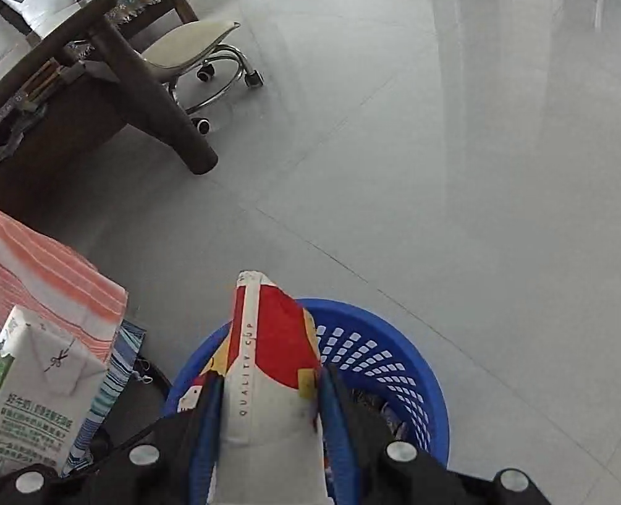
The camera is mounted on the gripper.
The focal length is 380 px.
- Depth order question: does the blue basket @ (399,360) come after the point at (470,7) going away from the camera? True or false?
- false
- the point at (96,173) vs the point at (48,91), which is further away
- That would be the point at (96,173).
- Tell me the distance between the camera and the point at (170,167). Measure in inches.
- 36.5 inches, roughly.
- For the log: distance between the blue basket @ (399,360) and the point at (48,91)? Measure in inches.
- They're about 44.3 inches apart.
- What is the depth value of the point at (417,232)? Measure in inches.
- Depth: 25.3 inches.
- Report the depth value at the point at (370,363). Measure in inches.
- It's 15.0 inches away.
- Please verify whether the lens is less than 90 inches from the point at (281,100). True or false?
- true
